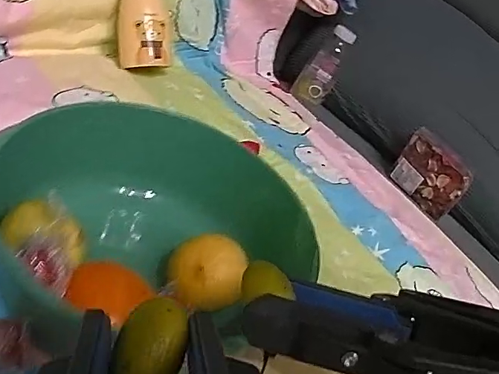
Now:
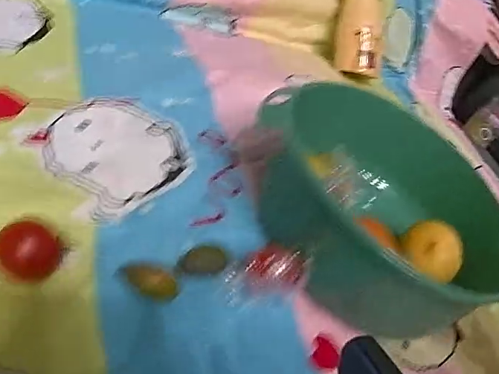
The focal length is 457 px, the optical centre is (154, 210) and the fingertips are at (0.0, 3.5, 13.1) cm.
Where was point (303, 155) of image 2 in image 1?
out of view
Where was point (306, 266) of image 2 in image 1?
[22, 343]
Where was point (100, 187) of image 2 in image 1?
out of view
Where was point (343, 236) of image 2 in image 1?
[41, 308]
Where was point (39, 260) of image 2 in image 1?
out of view
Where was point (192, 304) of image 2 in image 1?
out of view
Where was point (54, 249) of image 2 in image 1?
out of view
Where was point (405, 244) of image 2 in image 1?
[169, 272]
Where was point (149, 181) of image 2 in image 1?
out of view
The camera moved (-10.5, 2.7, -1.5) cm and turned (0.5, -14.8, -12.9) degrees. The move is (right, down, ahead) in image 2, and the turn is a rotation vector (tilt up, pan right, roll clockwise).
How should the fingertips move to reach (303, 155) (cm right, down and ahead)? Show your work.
Same point in image 1: out of view, so can't triangulate
Depth ≈ 24.2 cm
Right of the camera ≈ 8.2 cm
Down from the camera ≈ -3.1 cm
From the fingertips = (right, down, depth) - fingertips = (8.2, -3.1, 24.2) - (0.0, 3.5, 13.1) = (8.2, -6.6, 11.1) cm
If I closed now, would that point be between the fingertips? no
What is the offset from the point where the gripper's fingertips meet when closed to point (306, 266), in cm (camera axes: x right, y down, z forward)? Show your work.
Same point in image 1: (22, 343)
Lens distortion: too large to triangulate
Depth ≈ 24.6 cm
Right of the camera ≈ 8.5 cm
Down from the camera ≈ 3.2 cm
From the fingertips = (right, down, depth) - fingertips = (8.5, 3.2, 24.6) - (0.0, 3.5, 13.1) = (8.5, -0.3, 11.5) cm
If I closed now, would that point be between the fingertips? no
